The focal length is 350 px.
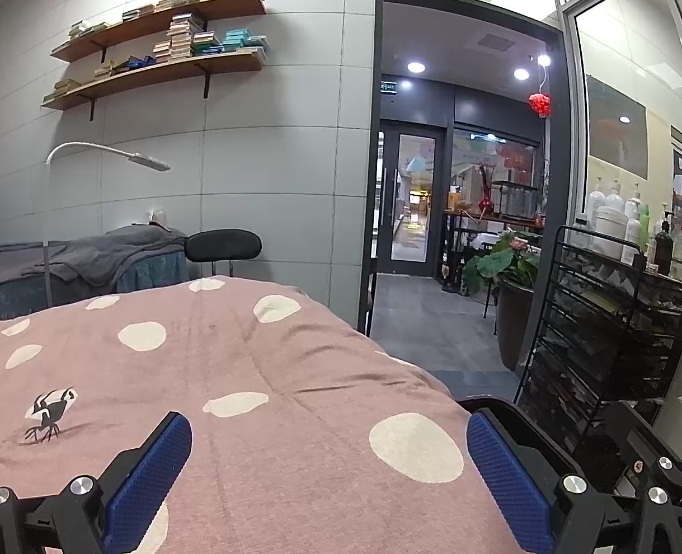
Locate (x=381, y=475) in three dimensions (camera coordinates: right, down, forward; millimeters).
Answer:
(25, 116, 178)

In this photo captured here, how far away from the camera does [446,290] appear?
403.3 centimetres

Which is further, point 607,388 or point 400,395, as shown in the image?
point 607,388

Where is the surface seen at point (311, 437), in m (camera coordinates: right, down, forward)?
(-0.019, 0.108, 0.213)

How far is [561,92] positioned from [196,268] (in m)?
1.971

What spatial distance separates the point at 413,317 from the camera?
3.033 meters

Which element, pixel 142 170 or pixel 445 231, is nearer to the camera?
pixel 142 170

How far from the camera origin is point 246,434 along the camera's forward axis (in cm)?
22.4

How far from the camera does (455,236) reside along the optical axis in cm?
423.3

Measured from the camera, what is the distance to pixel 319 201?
1.425 meters

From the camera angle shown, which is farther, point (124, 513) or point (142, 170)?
point (142, 170)

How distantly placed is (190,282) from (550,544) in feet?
2.021

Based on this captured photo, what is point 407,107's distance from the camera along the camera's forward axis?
4070 millimetres

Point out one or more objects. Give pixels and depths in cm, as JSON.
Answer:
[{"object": "pink spotted bed", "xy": [240, 366], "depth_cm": 38.6}]

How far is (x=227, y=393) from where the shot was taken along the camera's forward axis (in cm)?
34.3

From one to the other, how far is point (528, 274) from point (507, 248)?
0.814ft

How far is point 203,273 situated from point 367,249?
71.0 cm

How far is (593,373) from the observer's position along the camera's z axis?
785 mm
